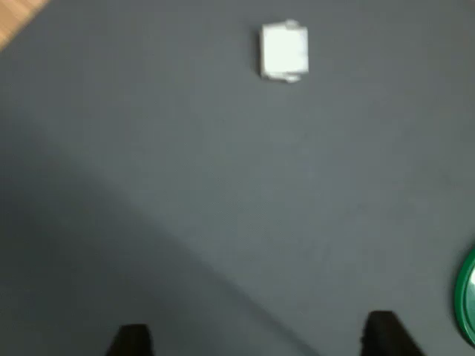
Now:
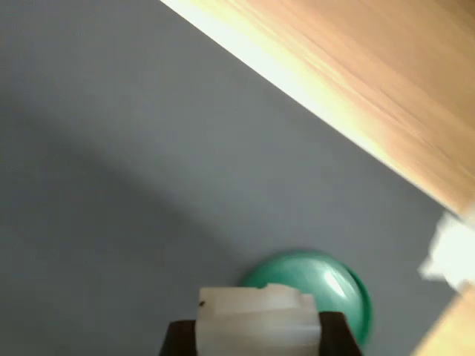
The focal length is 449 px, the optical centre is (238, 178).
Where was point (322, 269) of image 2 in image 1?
out of view
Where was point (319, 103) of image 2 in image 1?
out of view
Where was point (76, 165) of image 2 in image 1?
[339, 109]
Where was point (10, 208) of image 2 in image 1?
[270, 143]
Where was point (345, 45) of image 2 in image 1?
out of view
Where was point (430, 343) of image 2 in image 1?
out of view
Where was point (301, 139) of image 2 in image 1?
out of view
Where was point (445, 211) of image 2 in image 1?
out of view
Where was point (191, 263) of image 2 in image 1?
[427, 226]
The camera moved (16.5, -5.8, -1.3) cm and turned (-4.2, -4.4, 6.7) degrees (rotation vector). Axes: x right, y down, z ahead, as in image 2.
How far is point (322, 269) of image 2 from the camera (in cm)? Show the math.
In image 1: out of view, so can't triangulate
Depth by eye ≈ 28.5 cm
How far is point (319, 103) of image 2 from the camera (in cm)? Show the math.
In image 1: out of view, so can't triangulate
Depth by eye ≈ 27.6 cm
